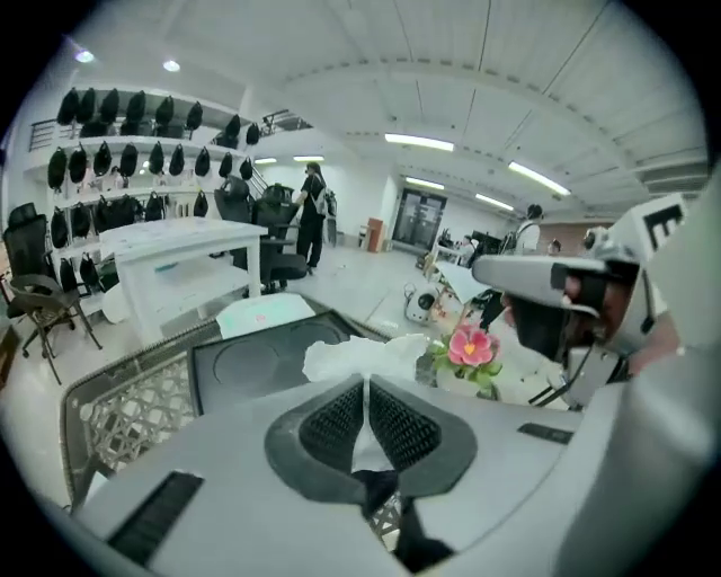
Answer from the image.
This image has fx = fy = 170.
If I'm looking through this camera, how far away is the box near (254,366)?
20 cm.
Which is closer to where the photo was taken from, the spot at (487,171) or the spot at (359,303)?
The spot at (359,303).
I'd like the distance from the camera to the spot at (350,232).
510 cm.
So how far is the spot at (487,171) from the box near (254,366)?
504 cm.
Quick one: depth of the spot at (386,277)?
312 cm.
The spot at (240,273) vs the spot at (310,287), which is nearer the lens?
The spot at (240,273).
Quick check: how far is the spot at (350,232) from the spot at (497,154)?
419 cm.
